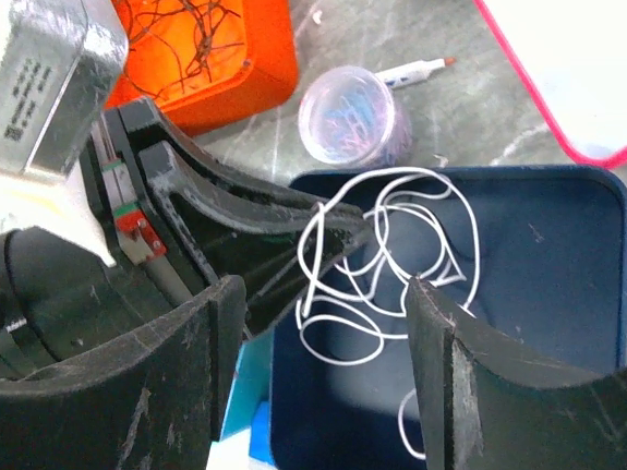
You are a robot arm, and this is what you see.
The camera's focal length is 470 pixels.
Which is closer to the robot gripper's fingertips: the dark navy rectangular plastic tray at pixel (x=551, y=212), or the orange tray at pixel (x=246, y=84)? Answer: The dark navy rectangular plastic tray.
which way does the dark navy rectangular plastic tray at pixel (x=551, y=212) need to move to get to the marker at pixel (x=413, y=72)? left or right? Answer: Left.
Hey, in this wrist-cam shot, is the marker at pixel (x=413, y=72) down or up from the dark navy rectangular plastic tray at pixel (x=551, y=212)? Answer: Up.
